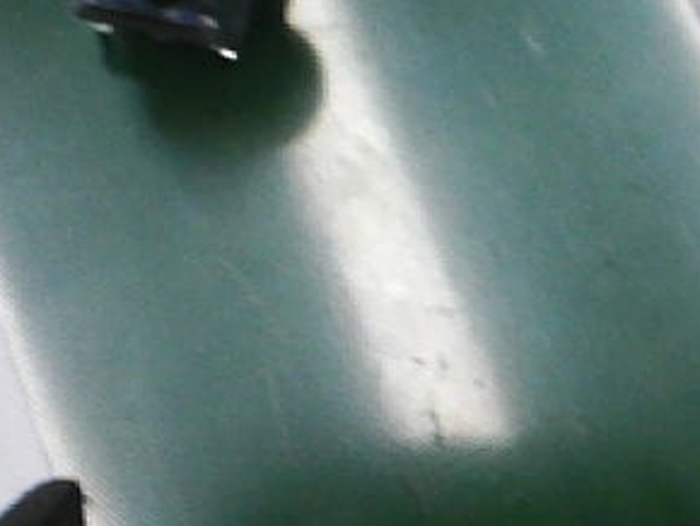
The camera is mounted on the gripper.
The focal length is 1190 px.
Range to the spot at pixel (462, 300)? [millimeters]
222mm
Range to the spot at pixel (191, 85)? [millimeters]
234mm
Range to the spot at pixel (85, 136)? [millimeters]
234mm
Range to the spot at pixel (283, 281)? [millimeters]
226mm
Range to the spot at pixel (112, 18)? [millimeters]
203mm
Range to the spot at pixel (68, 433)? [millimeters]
224mm
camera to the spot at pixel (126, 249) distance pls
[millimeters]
230mm
